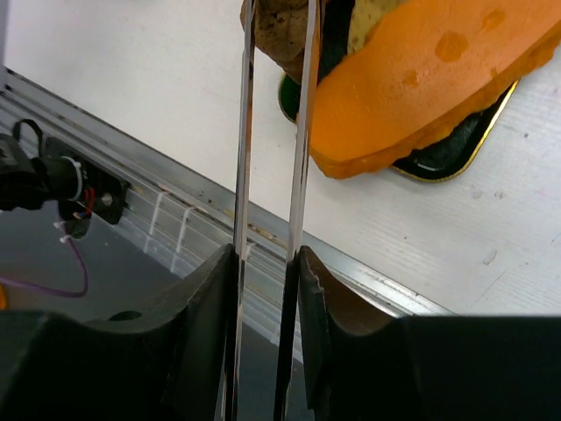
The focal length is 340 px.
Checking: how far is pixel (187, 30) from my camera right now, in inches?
approx. 15.7 inches
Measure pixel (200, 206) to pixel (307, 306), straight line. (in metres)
approx. 0.353 metres
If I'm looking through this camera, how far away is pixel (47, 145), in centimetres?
approx. 55.1 centimetres
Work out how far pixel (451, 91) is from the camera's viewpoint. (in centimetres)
approx. 22.5 centimetres
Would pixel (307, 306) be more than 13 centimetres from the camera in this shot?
no
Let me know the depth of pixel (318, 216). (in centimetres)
approx. 34.8 centimetres
